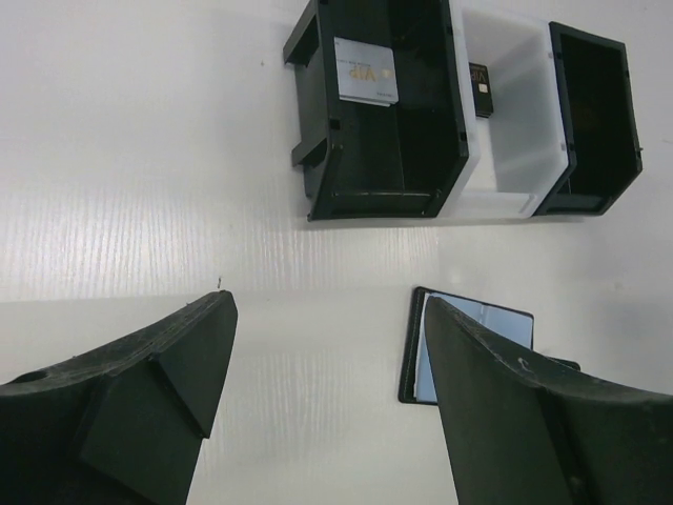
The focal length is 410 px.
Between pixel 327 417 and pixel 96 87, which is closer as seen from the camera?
pixel 96 87

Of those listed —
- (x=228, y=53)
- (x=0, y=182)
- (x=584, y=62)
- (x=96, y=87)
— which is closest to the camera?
(x=0, y=182)

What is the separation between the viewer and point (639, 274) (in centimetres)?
53.5

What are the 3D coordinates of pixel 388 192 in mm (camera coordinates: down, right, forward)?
(-52, 38, 330)

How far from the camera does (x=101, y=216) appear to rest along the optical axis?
0.916 feet

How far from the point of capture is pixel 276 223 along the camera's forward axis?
1.087ft

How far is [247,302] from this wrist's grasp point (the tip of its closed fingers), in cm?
18.0

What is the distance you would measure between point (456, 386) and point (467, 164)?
0.26 m

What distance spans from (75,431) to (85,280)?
0.25 m

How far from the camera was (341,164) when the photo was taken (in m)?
0.35

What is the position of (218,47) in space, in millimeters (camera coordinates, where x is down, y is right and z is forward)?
(-167, -98, 327)

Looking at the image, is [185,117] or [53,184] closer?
[53,184]

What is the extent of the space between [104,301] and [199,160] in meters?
0.12

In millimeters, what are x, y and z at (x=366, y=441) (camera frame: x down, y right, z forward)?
(155, 21, 345)

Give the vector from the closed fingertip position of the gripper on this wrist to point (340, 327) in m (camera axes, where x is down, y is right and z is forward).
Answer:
(0.043, 0.004, 0.196)

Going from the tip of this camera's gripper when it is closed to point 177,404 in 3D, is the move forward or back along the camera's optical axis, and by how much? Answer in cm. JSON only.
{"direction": "back", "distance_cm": 5.0}

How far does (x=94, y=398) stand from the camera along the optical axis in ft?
0.22

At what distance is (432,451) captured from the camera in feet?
1.22

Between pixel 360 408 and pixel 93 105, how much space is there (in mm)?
307

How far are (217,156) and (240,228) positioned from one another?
5.9 centimetres

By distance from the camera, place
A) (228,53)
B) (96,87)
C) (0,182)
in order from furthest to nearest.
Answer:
1. (228,53)
2. (96,87)
3. (0,182)

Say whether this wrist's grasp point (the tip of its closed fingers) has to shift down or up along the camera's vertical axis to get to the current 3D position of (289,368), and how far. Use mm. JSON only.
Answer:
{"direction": "down", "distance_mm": 72}

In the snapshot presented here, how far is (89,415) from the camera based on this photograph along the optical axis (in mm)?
65

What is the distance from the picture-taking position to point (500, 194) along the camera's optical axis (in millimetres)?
379

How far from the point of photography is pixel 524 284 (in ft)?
1.45

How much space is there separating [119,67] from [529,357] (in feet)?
1.08

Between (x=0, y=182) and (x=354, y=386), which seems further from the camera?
(x=354, y=386)
